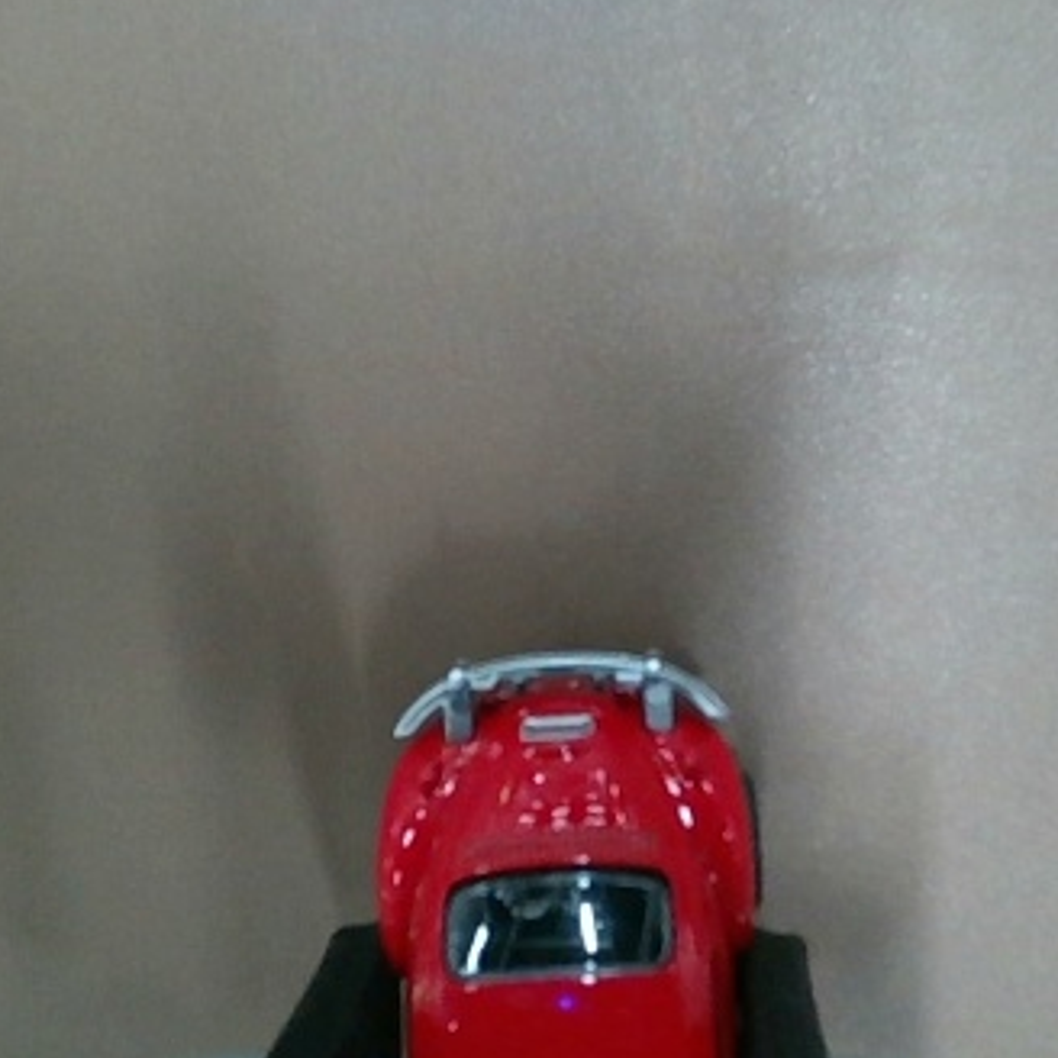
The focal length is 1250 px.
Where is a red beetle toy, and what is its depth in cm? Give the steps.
Pixel: (566, 1033)
Opposite edges: (404, 988), (740, 988)
Span in the image = 740 - 404 = 336 px
Real span: about 3.5 cm
Depth = focal length * real span / span in the image = 1250 * 3.5 / 336 = 13.0 cm
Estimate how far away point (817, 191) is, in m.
0.15
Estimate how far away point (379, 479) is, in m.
0.15
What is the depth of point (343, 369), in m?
0.15
